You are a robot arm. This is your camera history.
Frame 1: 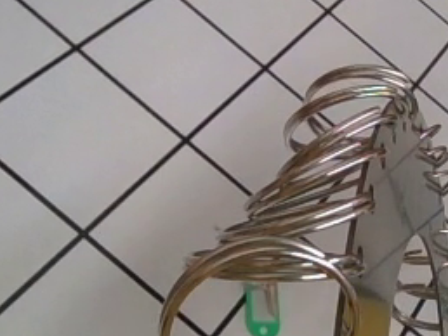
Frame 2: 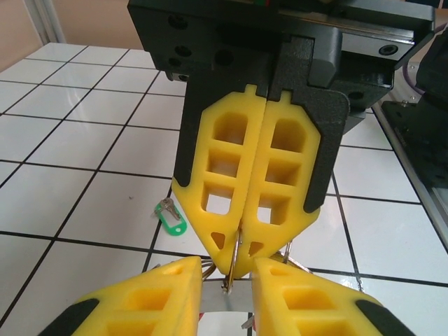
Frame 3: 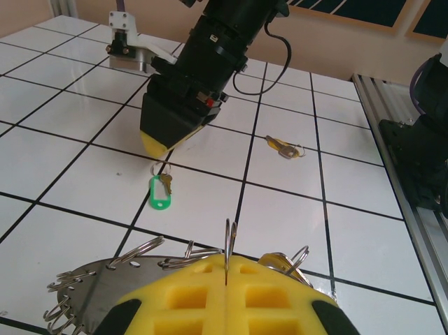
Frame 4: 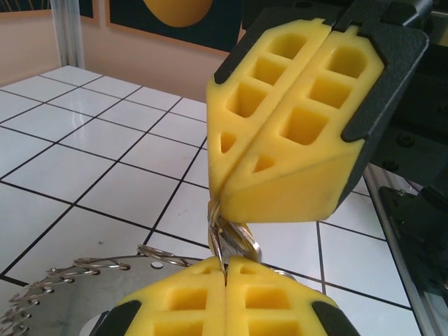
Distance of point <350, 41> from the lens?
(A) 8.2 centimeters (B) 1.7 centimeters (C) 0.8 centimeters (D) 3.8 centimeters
(A) 8.2 centimeters
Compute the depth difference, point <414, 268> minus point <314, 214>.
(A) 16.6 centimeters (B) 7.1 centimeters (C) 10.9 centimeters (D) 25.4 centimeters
(D) 25.4 centimeters
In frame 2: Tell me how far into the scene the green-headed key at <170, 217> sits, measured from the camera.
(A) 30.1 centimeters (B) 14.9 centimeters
(A) 30.1 centimeters
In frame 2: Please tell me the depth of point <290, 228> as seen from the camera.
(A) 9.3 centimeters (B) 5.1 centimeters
(A) 9.3 centimeters
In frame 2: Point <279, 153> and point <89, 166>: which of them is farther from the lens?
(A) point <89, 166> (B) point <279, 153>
(A) point <89, 166>
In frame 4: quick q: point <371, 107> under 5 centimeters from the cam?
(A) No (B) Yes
(A) No
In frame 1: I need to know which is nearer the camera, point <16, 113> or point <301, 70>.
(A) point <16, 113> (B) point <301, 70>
(A) point <16, 113>
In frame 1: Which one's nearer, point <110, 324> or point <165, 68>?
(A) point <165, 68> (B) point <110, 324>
(B) point <110, 324>
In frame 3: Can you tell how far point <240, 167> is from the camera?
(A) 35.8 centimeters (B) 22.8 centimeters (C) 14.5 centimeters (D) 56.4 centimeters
(A) 35.8 centimeters
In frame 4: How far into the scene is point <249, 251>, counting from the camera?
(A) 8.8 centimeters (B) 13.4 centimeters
(A) 8.8 centimeters
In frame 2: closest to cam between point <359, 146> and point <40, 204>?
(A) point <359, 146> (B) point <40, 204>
(B) point <40, 204>
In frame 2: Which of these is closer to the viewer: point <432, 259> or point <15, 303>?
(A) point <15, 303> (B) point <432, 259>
(A) point <15, 303>
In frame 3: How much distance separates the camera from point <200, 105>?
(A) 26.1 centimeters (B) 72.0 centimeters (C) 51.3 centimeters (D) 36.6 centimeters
(A) 26.1 centimeters
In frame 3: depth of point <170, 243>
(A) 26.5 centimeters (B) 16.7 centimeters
(A) 26.5 centimeters
